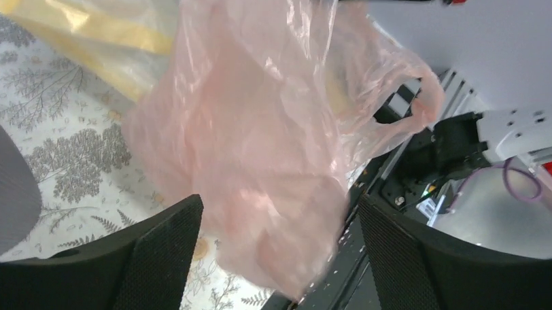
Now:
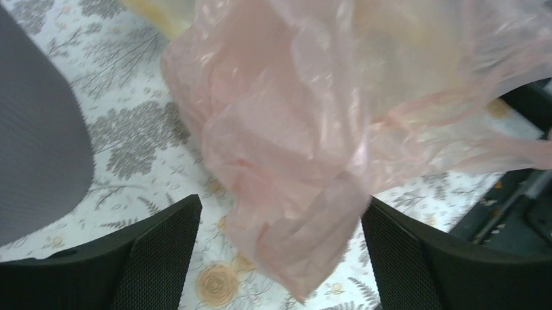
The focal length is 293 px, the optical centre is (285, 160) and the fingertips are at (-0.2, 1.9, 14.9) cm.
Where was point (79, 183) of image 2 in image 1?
[33, 210]
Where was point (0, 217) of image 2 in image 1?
out of view
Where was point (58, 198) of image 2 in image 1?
[16, 228]
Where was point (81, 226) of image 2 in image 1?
[38, 249]
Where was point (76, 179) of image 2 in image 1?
[30, 209]
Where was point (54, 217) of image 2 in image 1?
[9, 245]
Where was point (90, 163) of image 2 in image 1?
[37, 191]
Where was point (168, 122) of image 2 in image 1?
[109, 147]
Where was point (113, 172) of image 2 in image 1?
[62, 197]
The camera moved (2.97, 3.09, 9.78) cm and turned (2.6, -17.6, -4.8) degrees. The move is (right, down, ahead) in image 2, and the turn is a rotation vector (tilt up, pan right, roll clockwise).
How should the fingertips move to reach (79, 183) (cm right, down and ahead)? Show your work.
Same point in image 1: (33, 210)
Lens distortion: small
With the camera's turn undone = (33, 210) rotated by (-2.6, 17.6, 4.8) degrees = (156, 199)
Disparity in x = 156 - 79 = 77 px
Pixels from centre = 156 - 285 = -129 px
Depth = (focal length · move right - pixels from centre · move ahead) / disparity = (293 · 2.97 - (-129) · 9.78) / 77 = (870.21 - (-1261.62)) / 77 = 2131.83 / 77 = 27.7 cm
Right of the camera ≈ -19.7 cm
Down from the camera ≈ 2.1 cm
From the fingertips = (right, down, depth) - fingertips = (-19.7, 2.1, 27.7) - (-0.2, 1.9, 14.9) = (-19.5, 0.2, 12.8) cm
Between the fingers? no
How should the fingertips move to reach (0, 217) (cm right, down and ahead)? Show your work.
Same point in image 1: out of view, so can't triangulate
Depth ≈ 22.6 cm
Right of the camera ≈ -22.3 cm
Down from the camera ≈ 4.4 cm
From the fingertips = (right, down, depth) - fingertips = (-22.3, 4.4, 22.6) - (-0.2, 1.9, 14.9) = (-22.1, 2.5, 7.7) cm
Between the fingers? no
